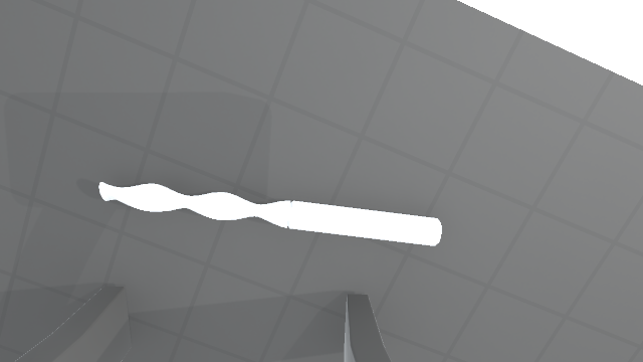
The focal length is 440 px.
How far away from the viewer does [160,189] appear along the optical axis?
118 millimetres

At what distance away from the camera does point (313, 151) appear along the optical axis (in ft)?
0.391

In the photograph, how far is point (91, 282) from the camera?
131mm

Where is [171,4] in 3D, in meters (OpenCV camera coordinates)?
(-0.037, -0.044, 0.110)

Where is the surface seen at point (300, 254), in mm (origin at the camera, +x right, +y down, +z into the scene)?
(-6, 21, 128)

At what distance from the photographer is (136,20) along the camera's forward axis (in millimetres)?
111

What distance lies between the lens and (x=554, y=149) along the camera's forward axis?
118 mm

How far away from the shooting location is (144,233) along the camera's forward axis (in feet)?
0.416

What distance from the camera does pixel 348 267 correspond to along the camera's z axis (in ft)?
0.421

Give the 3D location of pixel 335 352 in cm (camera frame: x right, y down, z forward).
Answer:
(0.4, 5.3, 13.6)

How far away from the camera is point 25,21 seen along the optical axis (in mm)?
111

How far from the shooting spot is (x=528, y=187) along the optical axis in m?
0.121
